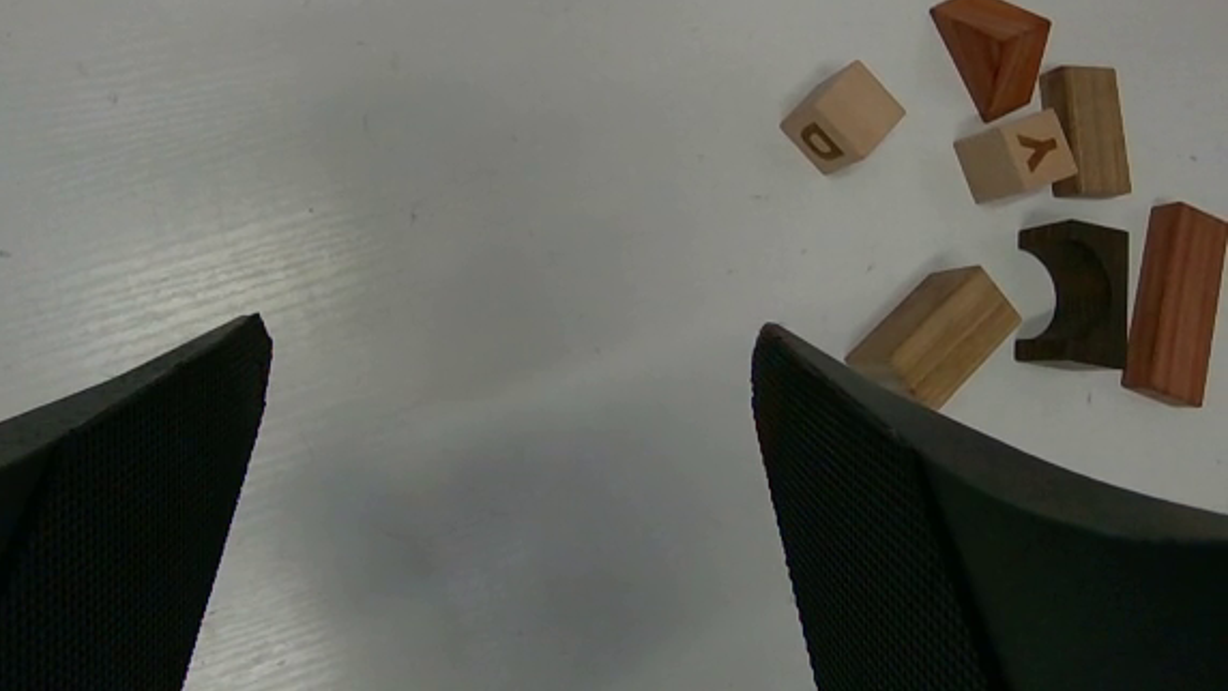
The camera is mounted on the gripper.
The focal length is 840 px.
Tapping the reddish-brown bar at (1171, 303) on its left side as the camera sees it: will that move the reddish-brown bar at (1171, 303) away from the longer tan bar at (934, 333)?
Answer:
Yes.
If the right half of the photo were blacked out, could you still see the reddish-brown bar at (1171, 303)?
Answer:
No.
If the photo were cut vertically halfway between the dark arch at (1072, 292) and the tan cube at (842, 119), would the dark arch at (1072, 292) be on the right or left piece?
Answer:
Right.
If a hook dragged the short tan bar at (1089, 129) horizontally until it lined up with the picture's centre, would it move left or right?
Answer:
Left.
